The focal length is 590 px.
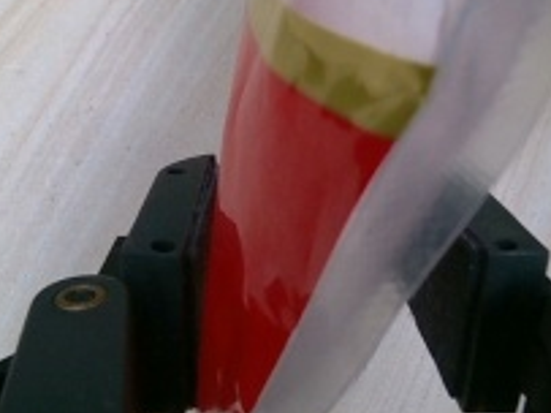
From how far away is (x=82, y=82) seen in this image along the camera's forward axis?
7.65 inches

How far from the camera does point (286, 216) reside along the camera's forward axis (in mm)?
87

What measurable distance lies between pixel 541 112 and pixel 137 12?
146mm

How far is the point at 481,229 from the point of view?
87mm

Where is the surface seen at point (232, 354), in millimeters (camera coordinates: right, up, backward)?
(-7, -22, -90)

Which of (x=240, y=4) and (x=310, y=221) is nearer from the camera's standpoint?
(x=310, y=221)

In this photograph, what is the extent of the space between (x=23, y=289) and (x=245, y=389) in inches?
4.18

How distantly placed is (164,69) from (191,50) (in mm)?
12

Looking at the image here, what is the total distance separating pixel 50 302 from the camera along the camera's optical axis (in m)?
0.073

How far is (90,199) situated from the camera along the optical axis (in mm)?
182

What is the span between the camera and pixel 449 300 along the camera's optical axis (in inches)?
3.55

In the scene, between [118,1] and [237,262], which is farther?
[118,1]

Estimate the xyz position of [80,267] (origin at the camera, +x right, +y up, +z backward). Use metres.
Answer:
(-0.058, -0.018, -0.175)

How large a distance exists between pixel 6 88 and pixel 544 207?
0.595 feet

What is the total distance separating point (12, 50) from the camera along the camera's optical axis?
0.196 m

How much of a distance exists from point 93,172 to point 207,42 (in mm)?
60

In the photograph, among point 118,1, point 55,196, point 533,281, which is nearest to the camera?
point 533,281

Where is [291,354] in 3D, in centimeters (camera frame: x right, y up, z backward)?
(0.2, -2.2, -8.9)

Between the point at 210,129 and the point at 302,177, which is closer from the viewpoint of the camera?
the point at 302,177

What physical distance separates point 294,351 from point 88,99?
13.5 cm

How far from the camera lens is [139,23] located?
0.204 m

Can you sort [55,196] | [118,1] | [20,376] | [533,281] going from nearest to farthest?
[20,376] → [533,281] → [55,196] → [118,1]

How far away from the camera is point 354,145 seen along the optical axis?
84 millimetres
